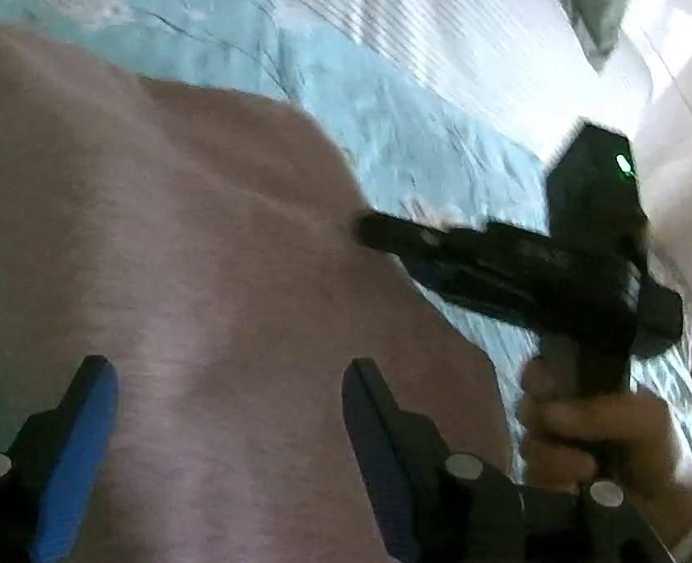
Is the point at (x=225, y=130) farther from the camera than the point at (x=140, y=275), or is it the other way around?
The point at (x=225, y=130)
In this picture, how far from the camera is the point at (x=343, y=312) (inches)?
9.7 inches
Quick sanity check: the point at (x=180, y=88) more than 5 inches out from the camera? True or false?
True
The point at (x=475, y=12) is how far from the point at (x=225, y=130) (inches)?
19.6 inches
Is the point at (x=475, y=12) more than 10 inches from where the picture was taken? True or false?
True
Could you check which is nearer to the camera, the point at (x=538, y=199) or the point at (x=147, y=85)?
The point at (x=147, y=85)
